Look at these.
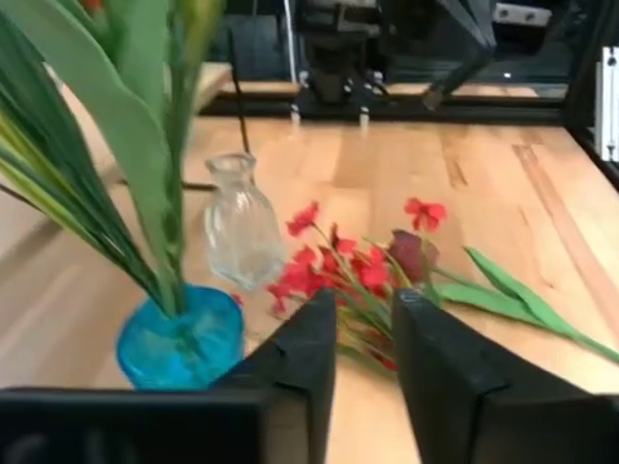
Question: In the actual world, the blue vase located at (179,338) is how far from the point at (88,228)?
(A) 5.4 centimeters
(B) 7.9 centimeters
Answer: B

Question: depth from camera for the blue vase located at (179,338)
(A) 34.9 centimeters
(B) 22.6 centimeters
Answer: B

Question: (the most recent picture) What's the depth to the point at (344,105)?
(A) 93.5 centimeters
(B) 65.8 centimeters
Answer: B

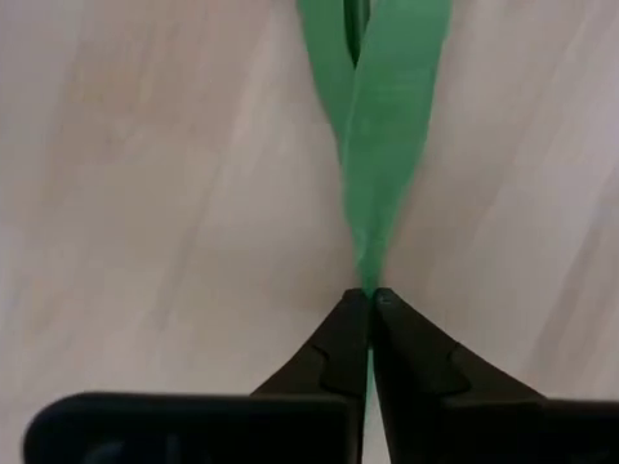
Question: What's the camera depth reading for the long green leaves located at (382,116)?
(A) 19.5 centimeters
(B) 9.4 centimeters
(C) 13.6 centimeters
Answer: B

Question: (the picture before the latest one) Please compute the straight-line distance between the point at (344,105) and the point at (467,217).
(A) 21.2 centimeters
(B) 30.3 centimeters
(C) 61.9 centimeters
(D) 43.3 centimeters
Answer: B

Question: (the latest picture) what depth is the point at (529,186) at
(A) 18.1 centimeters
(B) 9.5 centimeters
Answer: B

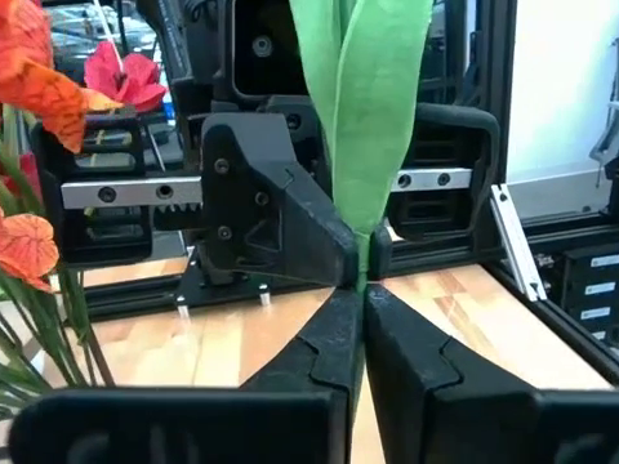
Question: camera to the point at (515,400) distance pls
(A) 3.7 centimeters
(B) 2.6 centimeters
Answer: A

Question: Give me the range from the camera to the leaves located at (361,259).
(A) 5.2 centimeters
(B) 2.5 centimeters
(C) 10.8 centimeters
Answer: C

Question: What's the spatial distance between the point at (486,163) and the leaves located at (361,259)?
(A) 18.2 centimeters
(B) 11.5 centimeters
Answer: B

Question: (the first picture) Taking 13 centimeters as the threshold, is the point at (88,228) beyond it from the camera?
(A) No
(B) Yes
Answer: B

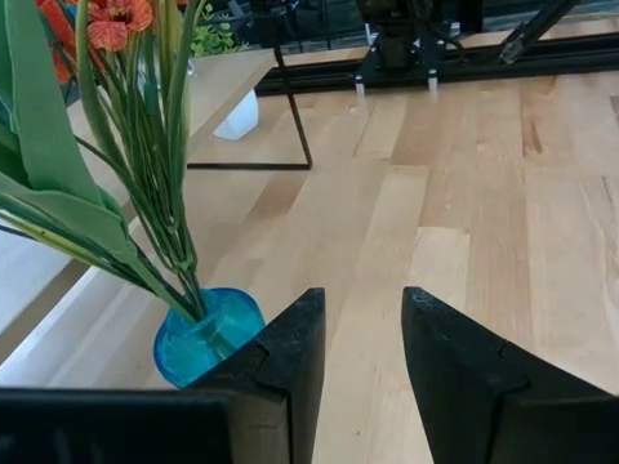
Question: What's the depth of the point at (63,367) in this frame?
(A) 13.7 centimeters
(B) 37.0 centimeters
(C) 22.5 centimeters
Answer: B

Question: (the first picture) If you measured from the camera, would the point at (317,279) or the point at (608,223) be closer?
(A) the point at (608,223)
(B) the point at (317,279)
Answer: B

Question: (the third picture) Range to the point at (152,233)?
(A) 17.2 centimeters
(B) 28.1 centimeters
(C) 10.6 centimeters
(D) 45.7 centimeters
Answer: A

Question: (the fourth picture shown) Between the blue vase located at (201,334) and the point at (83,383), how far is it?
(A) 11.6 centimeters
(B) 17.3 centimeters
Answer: B

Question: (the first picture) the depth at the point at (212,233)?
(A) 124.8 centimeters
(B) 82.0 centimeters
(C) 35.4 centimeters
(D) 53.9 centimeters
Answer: C

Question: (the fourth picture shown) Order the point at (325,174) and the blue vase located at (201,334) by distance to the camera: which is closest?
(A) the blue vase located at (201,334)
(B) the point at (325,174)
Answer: A

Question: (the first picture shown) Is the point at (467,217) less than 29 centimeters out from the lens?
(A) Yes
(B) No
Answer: B

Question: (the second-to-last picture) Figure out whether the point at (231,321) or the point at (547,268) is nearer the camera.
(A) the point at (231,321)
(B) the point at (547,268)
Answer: A

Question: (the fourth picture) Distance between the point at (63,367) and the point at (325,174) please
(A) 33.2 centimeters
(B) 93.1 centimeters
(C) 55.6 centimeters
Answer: A

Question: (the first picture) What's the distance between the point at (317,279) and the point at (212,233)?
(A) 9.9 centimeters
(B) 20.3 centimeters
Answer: A

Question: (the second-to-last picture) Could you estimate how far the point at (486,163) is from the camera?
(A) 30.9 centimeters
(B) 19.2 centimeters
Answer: B

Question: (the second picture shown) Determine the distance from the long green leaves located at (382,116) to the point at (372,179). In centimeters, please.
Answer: 1.4 centimeters

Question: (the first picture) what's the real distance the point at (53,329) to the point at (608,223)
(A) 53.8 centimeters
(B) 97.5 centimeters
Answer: A

